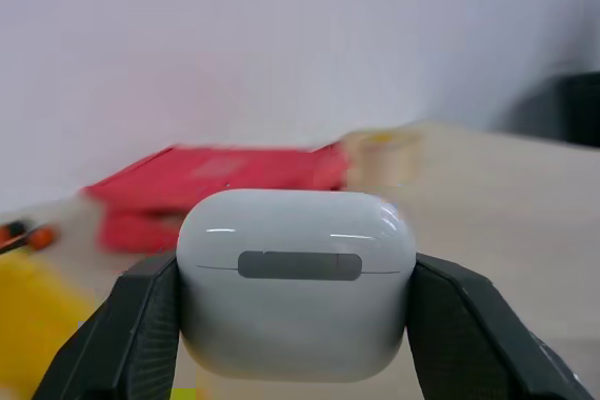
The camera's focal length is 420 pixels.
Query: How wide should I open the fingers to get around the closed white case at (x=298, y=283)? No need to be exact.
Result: 2 in
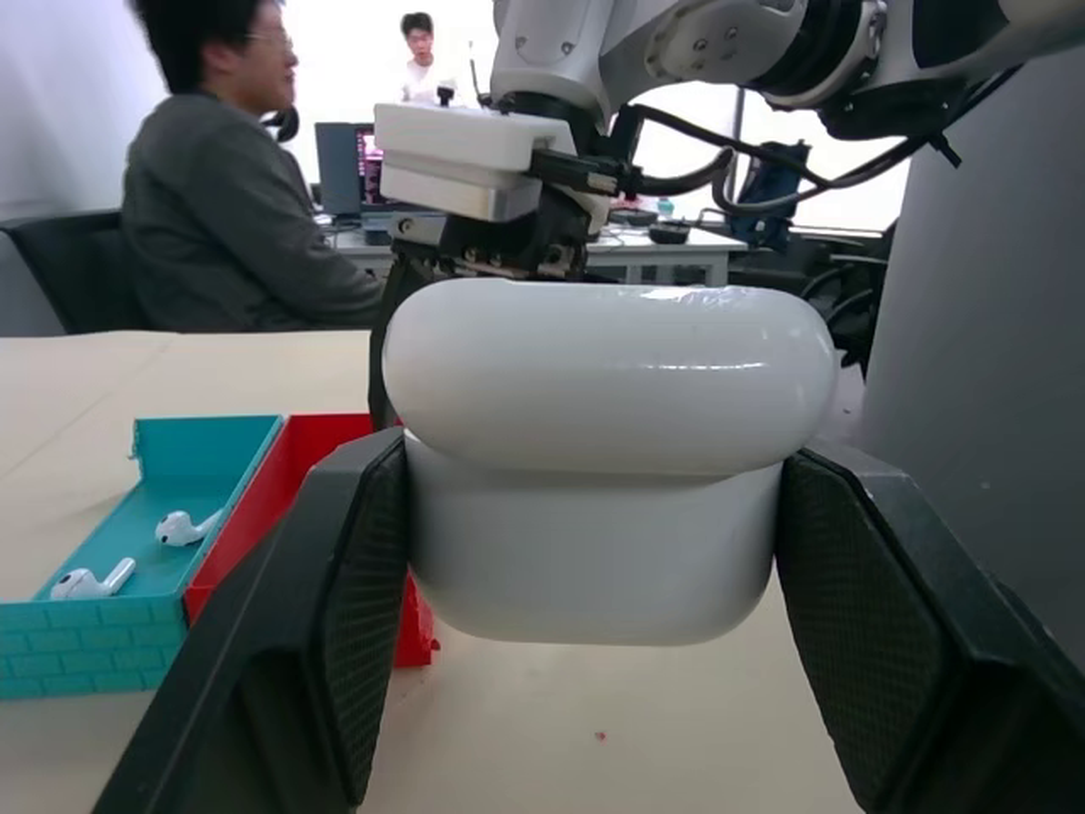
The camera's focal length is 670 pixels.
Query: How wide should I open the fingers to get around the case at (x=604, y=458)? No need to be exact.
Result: 2 in
